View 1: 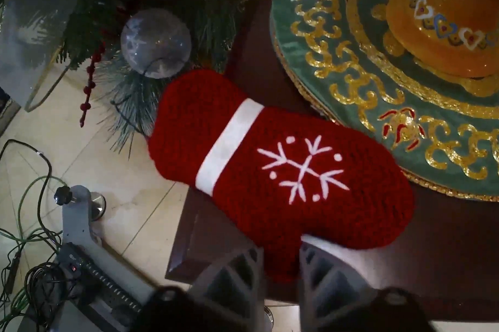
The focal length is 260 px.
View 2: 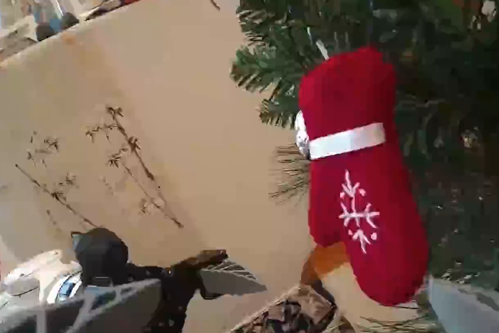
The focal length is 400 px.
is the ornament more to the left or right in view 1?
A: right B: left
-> B: left
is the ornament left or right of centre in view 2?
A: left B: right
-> B: right
